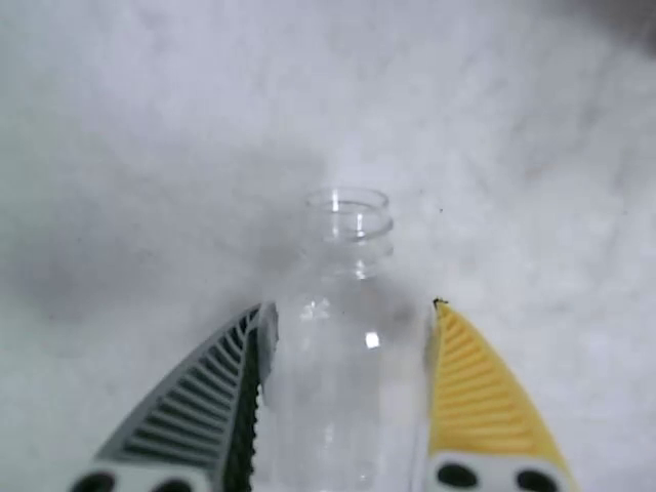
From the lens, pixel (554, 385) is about 14 cm away.
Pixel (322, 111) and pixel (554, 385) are 11 cm apart.
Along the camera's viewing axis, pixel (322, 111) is 11 cm out.
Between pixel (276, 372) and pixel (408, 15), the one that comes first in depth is pixel (408, 15).
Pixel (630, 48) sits 11 cm from the camera.
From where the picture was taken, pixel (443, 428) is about 10 cm away.
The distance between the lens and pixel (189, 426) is 10 cm.
